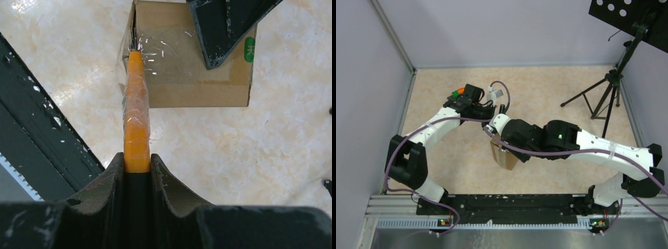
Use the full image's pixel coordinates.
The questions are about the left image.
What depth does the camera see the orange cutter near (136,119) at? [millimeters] 135
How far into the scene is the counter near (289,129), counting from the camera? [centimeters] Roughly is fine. 47
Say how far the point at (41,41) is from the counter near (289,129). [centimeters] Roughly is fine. 48
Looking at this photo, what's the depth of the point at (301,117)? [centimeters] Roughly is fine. 47
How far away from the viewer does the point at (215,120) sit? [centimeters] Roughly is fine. 43
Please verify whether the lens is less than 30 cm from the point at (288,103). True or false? False.
